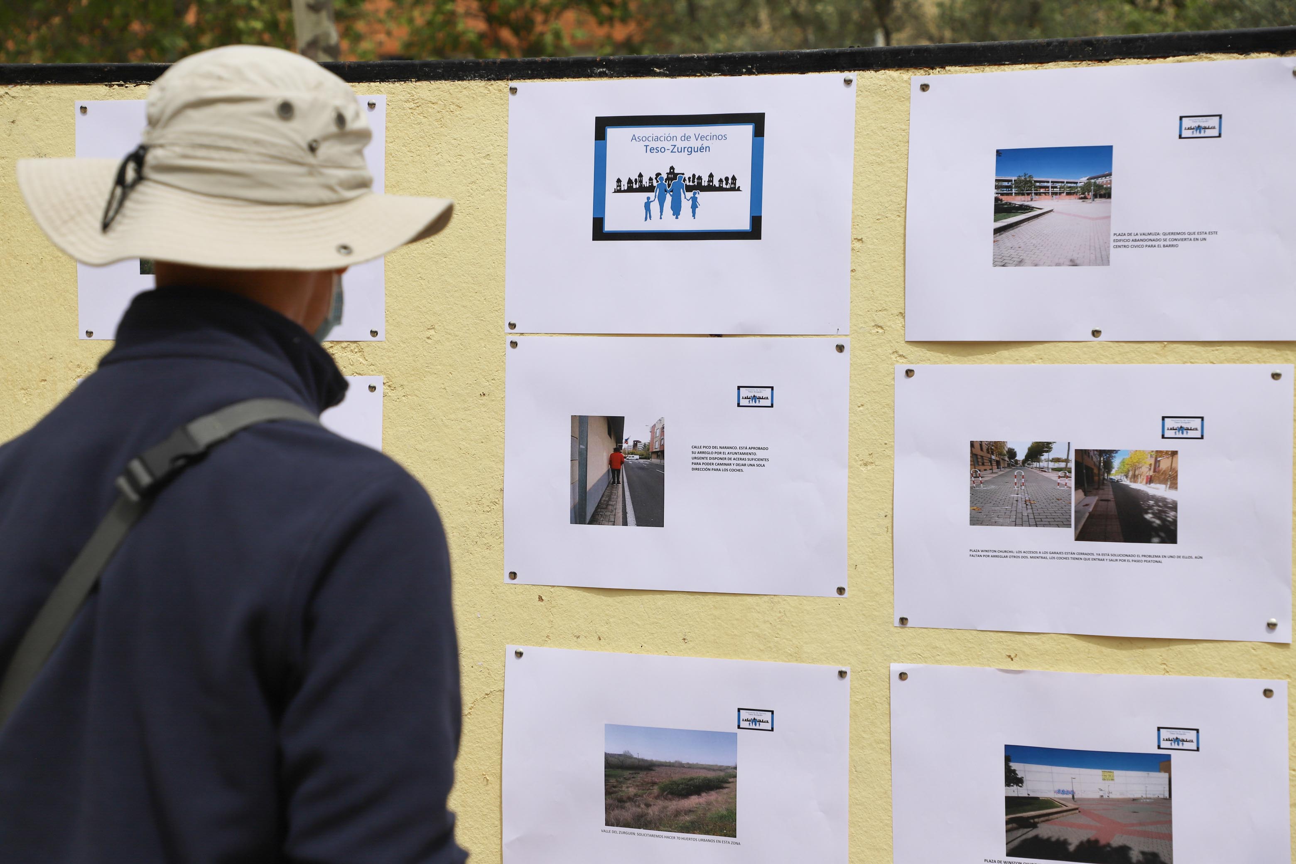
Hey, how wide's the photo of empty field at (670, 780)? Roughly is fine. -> Something like 0.1m.
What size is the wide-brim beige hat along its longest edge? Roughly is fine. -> 0.3m or so.
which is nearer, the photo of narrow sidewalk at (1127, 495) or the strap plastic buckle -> The strap plastic buckle is closer.
